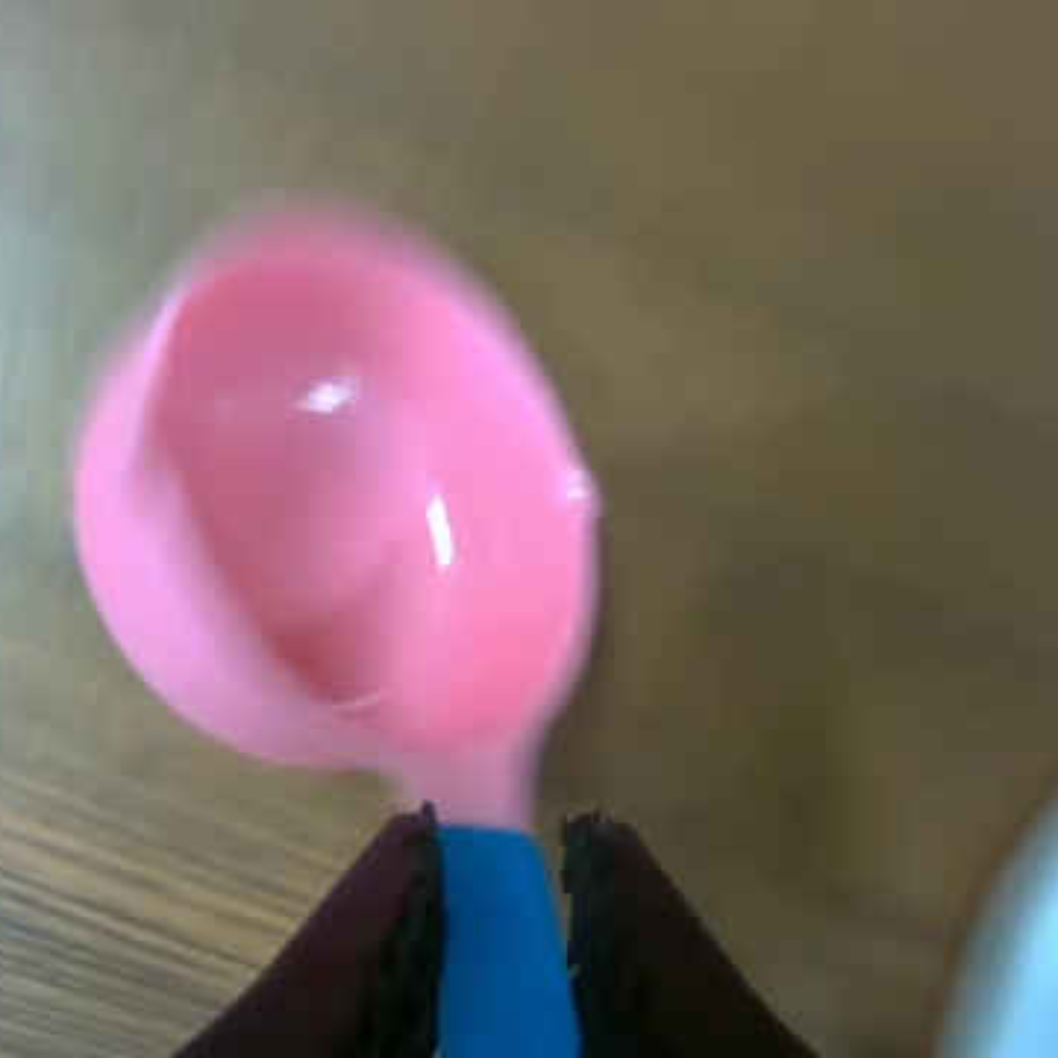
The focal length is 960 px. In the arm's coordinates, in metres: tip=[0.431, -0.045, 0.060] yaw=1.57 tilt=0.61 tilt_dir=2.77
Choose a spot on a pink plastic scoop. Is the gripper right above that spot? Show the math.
Pink plastic scoop: at (339, 501)
Going straight down, the gripper lands at: (420, 779)
Error right in the image ≈ -0.015 m
Error up in the image ≈ 0.045 m
Image right, in the arm's axes = (cos(yaw), sin(yaw)) = (cos(1.57), sin(1.57)) = (0.001, 1.000)
Image up, in the arm's axes = (-sin(yaw), cos(yaw)) = (-1.000, 0.001)
Move = error right * image right + error up * image up = -0.015 * (0.001, 1.000) + 0.045 * (-1.000, 0.001) = (-0.045, -0.015) m
Target = tip + move = (0.431, -0.045) + (-0.045, -0.015) = (0.386, -0.060) m
Distance to move = sqrt((-0.045)^2 + (-0.015)^2) = 0.047 m
Lined up (within 0.02 m)? 0.047 >= 0.02, so no
